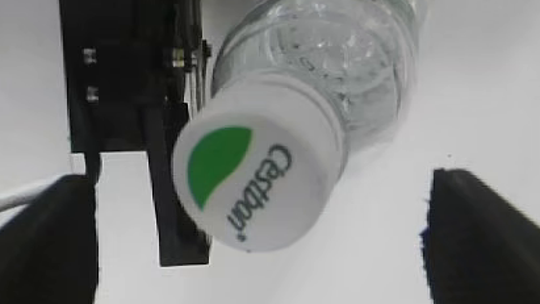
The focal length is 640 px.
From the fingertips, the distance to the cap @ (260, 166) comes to 0.01 m.
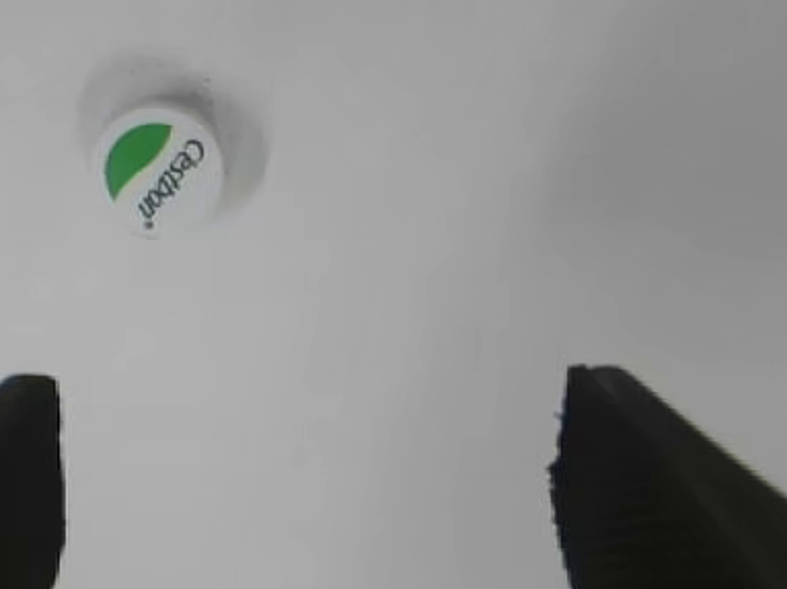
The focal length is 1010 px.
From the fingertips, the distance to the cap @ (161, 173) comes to 0.12 m.
